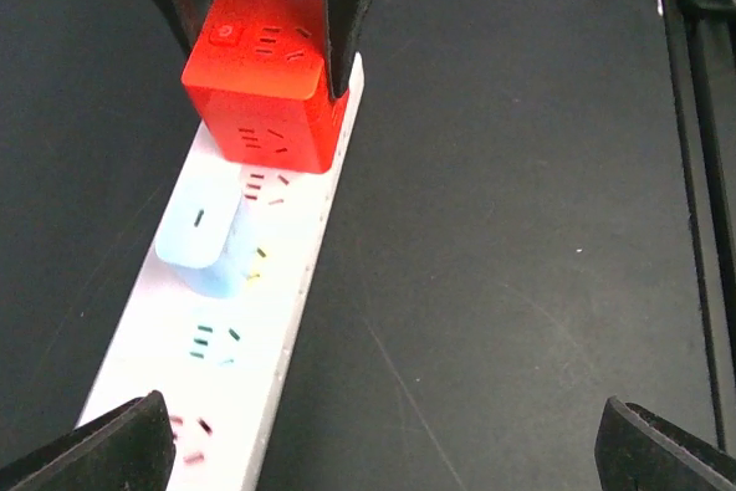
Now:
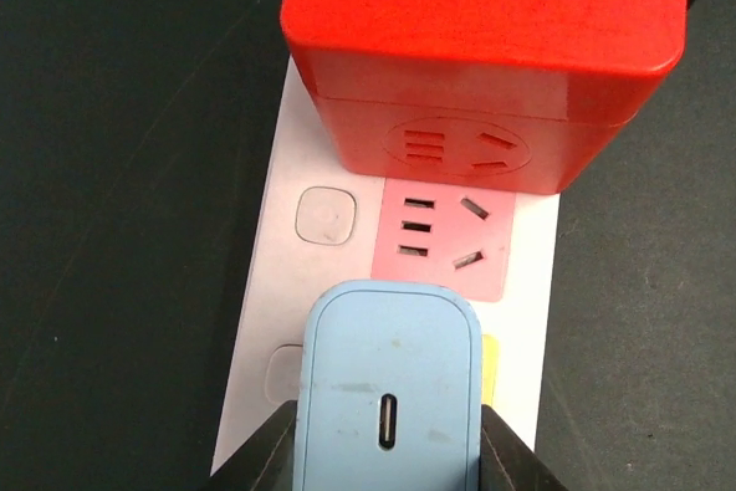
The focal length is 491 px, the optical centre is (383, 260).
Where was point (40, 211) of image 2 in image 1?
[84, 245]
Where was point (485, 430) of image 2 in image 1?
on the gripper
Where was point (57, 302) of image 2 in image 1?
[89, 295]
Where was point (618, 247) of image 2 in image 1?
[416, 262]
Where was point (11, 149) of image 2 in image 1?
[70, 210]
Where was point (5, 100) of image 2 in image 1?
[69, 183]
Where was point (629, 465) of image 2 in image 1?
[419, 381]
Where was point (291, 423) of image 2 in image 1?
on the gripper
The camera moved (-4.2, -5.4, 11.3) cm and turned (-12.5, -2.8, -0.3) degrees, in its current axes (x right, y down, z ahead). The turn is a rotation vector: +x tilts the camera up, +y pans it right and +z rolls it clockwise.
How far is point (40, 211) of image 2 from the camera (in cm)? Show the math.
Same point in image 1: (84, 245)
Lens distortion: small
Corrected for the turn = (84, 245) rotated by (12.5, 2.8, 0.3) degrees = (108, 136)
Shift in y = 136 - 211 = -75 px
Pixels from centre = 136 - 260 = -124 px
Depth = (focal length * move down - pixels from centre * move ahead) / shift = (491 * (-5.4) - (-124) * 11.3) / (-75) = (-2651.4 - (-1401.2)) / (-75) = -1250.2 / (-75) = 16.7 cm
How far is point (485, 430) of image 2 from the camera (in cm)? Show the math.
Same point in image 1: it moves with the camera, so can't triangulate
Depth by eye ≈ 8.3 cm
